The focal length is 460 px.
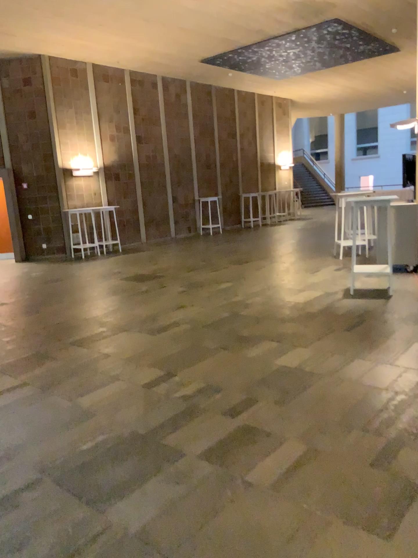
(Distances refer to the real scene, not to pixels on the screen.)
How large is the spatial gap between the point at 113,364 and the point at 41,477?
61.8 inches

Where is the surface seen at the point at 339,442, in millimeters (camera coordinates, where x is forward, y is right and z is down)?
(2584, 735, 946)

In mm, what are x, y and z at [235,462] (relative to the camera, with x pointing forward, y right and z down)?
(2477, 145, 1012)

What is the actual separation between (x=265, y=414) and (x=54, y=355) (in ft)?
7.39

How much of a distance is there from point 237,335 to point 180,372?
959 millimetres

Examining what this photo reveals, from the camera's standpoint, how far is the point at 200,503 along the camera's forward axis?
217cm

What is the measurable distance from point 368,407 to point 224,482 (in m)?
1.14

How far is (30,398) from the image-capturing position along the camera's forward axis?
3.43 metres

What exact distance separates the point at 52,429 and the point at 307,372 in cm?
186

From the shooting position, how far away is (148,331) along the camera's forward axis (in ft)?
15.8

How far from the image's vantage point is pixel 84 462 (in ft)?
8.36

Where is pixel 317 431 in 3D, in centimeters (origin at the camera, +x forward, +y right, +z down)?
(271, 64, 93)

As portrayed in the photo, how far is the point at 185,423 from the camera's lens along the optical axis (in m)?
2.92

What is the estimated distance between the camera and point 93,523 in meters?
2.09

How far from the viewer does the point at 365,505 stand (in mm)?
2076

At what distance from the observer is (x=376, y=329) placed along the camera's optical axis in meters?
4.40

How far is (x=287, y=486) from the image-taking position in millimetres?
2252
